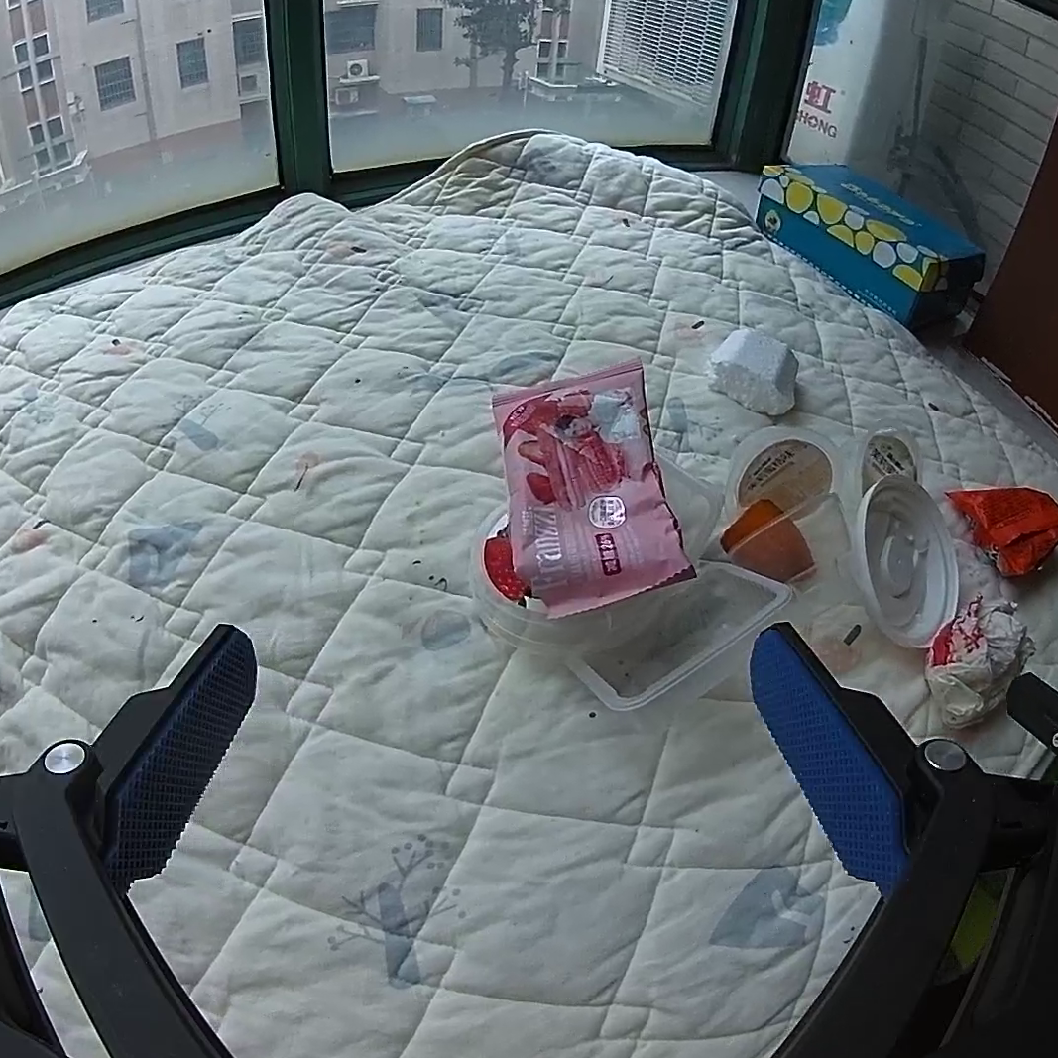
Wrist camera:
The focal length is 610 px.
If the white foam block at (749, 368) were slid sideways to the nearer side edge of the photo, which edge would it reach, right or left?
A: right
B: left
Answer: A
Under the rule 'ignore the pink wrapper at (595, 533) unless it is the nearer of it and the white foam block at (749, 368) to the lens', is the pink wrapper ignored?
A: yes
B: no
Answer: B
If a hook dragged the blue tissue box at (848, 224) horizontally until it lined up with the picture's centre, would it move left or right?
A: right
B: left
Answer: B
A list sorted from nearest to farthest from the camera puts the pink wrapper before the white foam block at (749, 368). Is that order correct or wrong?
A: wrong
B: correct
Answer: B
